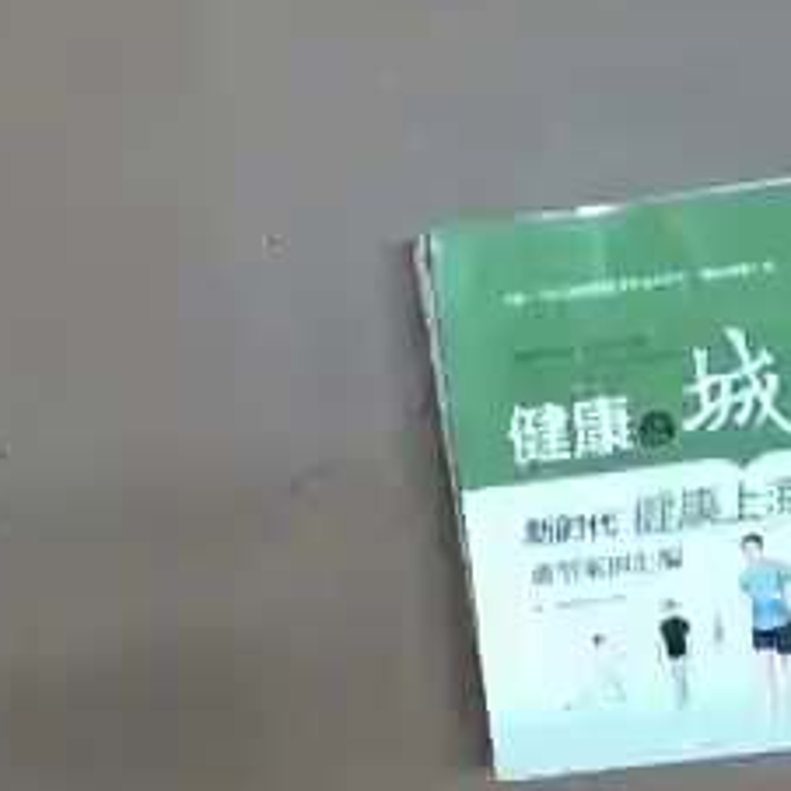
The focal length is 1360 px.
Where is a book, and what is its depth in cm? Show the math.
Location: (645, 376)
Edge pixels: (625, 208), (686, 757)
Apparent span = √((686 - 625)² + (757 - 208)²) = 552 px
Actual span ≈ 23.6 cm
Depth = focal length · actual span / apparent span = 1360 · 23.6 / 552 = 58.1 cm
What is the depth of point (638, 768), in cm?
62.0
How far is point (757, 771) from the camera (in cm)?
62.0
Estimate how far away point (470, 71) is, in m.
0.61
